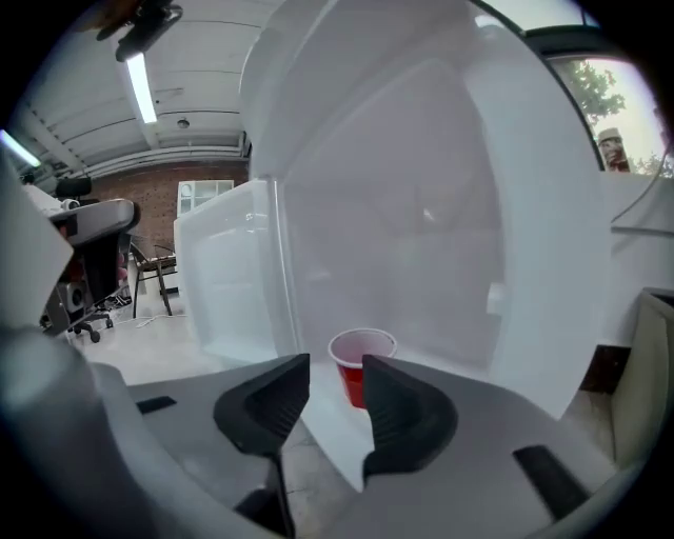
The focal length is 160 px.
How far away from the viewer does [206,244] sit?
0.932 feet

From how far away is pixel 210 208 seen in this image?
0.763 ft

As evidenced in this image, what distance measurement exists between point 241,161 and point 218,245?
3610mm

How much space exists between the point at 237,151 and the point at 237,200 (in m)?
3.392

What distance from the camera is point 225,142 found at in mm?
2188

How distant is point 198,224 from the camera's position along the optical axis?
0.842 ft

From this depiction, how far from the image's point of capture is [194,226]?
26.1cm

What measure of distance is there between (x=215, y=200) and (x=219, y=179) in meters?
3.387

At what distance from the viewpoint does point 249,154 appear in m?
2.520

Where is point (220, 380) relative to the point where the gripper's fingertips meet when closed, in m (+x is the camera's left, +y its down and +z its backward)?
(0.051, 0.000, 0.047)

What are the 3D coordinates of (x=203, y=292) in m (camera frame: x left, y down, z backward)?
(0.329, 0.044, -0.322)

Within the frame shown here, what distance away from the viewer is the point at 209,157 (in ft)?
6.863

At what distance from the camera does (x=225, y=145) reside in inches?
88.58

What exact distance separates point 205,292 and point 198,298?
3.6cm

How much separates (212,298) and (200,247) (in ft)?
0.401

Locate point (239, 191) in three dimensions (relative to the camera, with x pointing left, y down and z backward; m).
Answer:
(0.156, -0.132, -0.212)

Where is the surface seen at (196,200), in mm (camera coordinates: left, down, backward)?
(2423, -1264, -2048)

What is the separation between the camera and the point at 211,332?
337mm

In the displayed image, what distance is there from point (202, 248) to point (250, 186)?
0.655 feet
